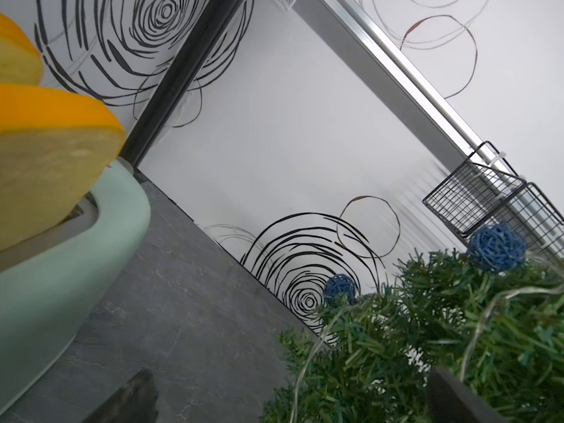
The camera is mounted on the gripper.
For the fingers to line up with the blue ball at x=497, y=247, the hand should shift 5.3 inches right.
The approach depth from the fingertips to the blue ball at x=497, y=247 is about 3.7 inches.
